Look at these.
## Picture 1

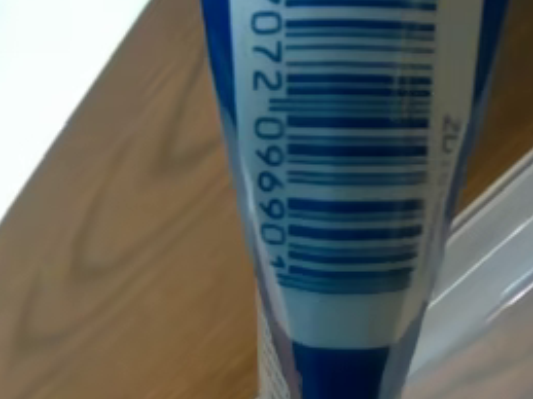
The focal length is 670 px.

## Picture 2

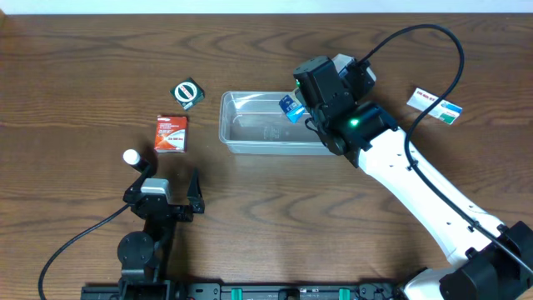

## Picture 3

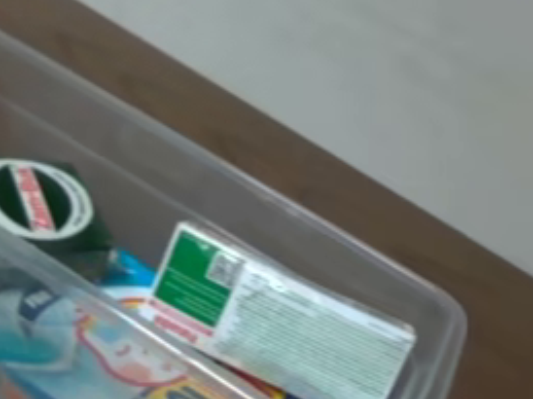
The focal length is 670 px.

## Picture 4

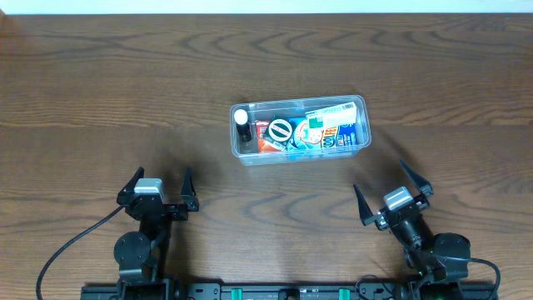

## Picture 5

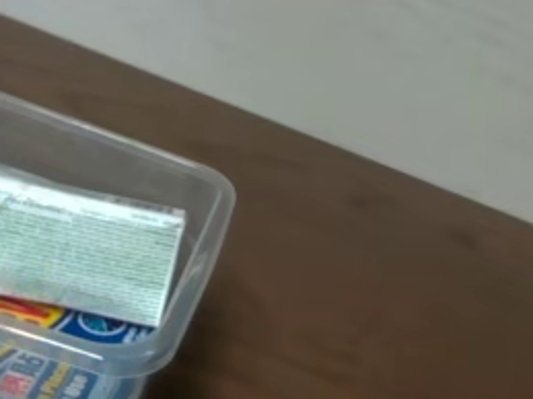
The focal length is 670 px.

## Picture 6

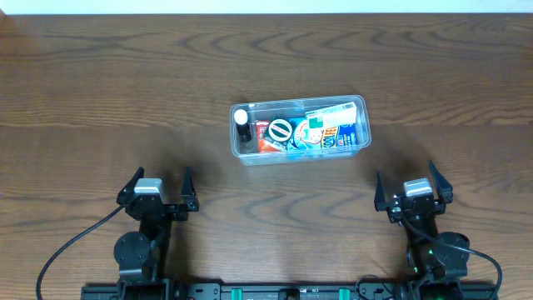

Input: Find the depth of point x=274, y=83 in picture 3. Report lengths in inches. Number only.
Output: 26.7
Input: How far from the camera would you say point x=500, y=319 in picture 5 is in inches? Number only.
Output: 17.9
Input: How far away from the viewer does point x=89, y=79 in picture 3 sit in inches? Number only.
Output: 23.8
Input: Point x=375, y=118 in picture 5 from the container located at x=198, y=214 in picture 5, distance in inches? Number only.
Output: 13.5
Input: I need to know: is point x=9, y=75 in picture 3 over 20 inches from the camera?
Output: nope
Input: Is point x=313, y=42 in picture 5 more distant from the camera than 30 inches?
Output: nope
